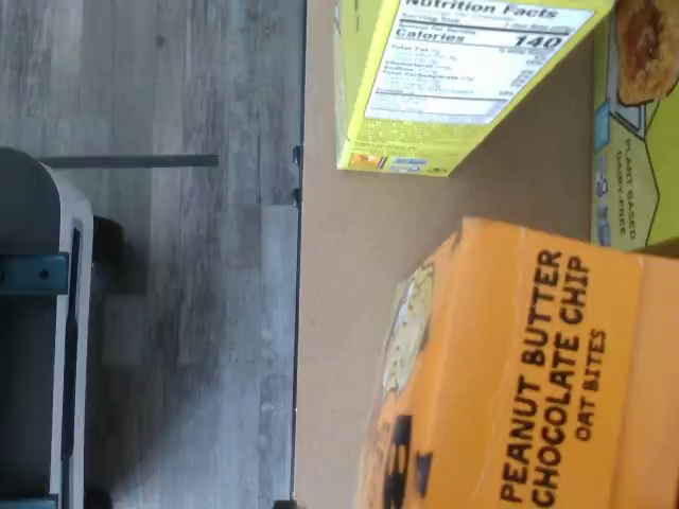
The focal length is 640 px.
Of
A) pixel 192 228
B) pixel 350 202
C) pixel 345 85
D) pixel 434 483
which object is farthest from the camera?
pixel 192 228

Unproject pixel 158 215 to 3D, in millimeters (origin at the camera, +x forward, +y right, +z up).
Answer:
(1006, -298, 79)

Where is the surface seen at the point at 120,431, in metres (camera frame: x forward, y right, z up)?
(0.965, -0.342, -0.247)

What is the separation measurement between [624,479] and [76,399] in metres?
0.689

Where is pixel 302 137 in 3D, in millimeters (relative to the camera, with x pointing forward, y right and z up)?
(285, -20, 57)

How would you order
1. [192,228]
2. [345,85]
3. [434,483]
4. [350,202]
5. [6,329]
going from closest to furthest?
[434,483]
[345,85]
[350,202]
[6,329]
[192,228]

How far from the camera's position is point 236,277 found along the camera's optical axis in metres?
0.997

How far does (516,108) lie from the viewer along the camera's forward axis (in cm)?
27.9

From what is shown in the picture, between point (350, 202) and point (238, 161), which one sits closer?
point (350, 202)

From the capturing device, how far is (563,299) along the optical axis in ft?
0.393

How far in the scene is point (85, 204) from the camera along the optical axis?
0.736 metres

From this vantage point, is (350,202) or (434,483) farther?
(350,202)

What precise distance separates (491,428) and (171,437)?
0.924m

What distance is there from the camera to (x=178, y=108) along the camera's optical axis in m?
1.027

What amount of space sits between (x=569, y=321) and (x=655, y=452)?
28mm

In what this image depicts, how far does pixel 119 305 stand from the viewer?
0.988 meters

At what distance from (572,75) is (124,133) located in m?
0.878

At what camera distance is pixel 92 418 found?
0.966 meters

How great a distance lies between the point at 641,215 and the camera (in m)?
0.232

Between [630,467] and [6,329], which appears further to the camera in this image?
[6,329]

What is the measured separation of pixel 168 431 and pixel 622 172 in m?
0.860

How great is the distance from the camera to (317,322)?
268 millimetres

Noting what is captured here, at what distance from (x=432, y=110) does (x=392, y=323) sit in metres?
0.087
